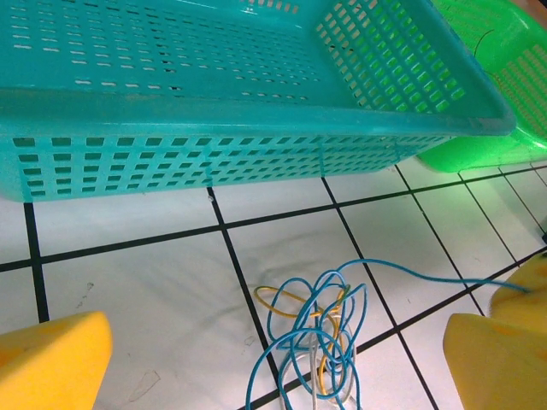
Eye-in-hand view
Input: How much more must the gripper move forward for its fingers to be level with the teal basket at [377, 77] (millimetres)?
Output: 268 mm.
Input: To point the jaws dead-on at the teal basket at [377, 77], how much should they move horizontally and vertically in the end effector's frame (millimetres)?
Output: Jog 96 mm right and 41 mm up.
